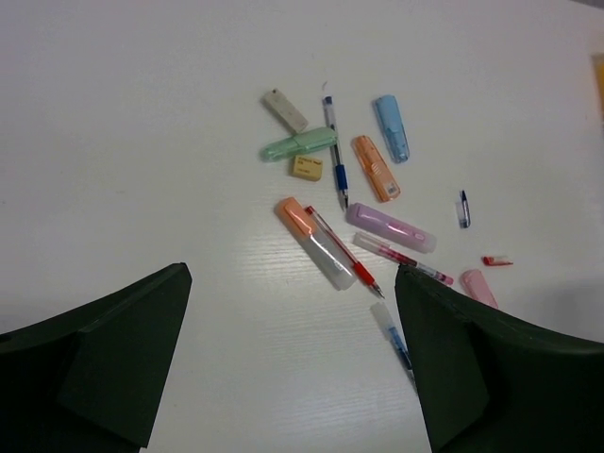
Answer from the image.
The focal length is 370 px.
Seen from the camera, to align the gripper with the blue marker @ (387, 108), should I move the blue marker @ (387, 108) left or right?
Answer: left
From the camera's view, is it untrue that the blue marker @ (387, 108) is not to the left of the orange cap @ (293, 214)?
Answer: no
